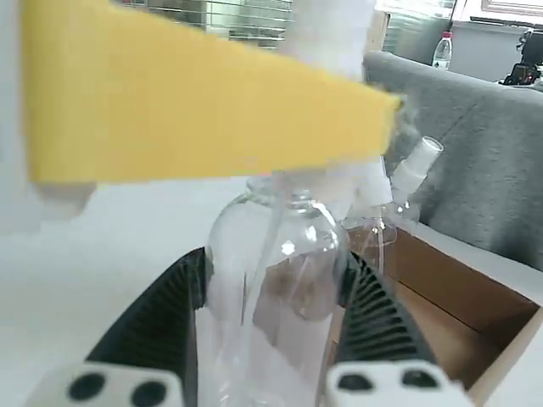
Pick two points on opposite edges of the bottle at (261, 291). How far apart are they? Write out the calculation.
Actual span ≈ 4.2 cm
Opposite edges: (208, 284), (336, 302)
Span in pixels = √((336 − 208)² + (302 − 284)²) = 129 px
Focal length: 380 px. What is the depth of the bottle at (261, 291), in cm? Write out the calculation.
Depth = focal length × actual span ÷ span in pixels = 380 × 4.2 ÷ 129 = 12.4 cm
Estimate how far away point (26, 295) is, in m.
0.297
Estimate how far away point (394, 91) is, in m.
0.470
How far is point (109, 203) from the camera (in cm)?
42.7
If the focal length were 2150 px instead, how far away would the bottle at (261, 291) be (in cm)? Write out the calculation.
Depth = focal length × actual span ÷ span in pixels = 2150 × 4.2 ÷ 129 = 70.0 cm
